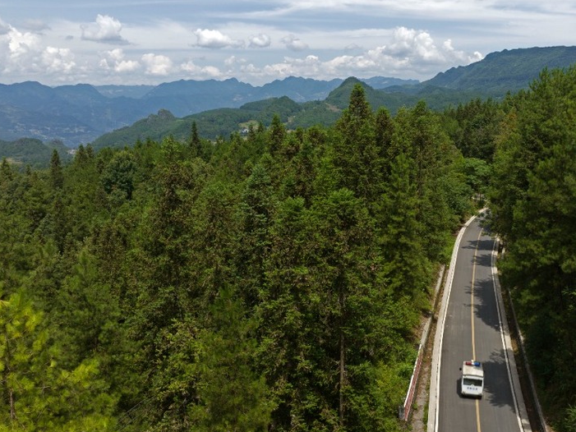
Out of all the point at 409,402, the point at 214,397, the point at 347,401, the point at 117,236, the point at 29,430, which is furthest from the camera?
the point at 117,236

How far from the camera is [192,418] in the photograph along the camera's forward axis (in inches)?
721

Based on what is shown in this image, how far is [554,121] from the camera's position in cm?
2987

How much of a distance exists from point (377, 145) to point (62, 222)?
43.4m

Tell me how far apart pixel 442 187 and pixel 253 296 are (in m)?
36.4

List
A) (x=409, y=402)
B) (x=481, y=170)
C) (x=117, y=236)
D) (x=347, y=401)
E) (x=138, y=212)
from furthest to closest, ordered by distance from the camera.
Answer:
(x=481, y=170) → (x=138, y=212) → (x=117, y=236) → (x=409, y=402) → (x=347, y=401)

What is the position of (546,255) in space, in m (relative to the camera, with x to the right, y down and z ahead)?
(14.65, 2.25, 23.97)

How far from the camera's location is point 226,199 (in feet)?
99.2

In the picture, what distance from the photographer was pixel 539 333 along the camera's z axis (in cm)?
2930

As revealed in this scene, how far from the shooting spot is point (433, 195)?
3917 cm

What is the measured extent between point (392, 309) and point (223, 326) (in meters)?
10.2

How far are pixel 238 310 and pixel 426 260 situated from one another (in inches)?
761

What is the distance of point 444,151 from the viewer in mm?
66993

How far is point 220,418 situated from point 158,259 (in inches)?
317

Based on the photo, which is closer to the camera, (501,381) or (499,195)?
(501,381)

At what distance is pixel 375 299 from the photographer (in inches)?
788

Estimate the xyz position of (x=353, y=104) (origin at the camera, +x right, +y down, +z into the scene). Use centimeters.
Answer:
(726, -1221, 4809)

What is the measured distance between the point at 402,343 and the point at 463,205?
119ft

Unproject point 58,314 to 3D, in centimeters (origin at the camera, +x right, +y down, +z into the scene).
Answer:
(-1151, 500, 2359)

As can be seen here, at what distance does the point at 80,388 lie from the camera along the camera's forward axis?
11684 mm

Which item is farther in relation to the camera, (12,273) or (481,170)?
(481,170)

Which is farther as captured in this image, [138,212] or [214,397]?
[138,212]

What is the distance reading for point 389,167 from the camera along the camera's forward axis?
37.1 m
